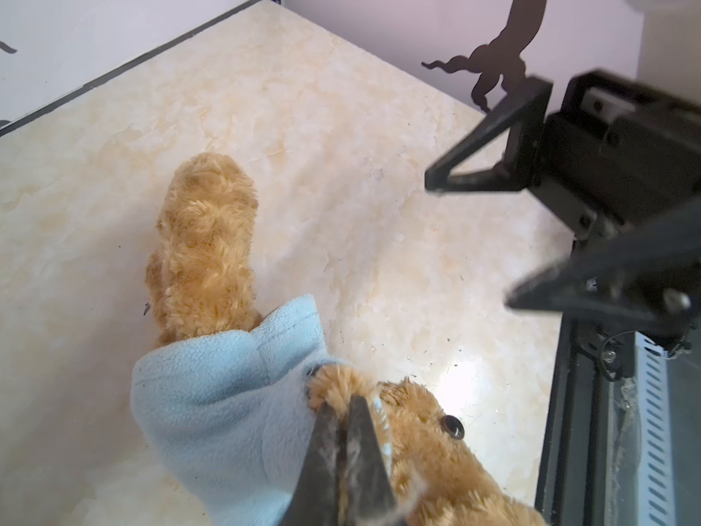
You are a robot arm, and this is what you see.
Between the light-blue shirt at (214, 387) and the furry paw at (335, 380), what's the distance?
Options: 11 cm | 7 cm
7 cm
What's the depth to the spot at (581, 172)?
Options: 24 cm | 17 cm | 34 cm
17 cm
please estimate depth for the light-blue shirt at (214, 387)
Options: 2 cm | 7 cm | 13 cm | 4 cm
13 cm
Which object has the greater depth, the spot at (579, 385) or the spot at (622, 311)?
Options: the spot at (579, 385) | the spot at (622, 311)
the spot at (579, 385)
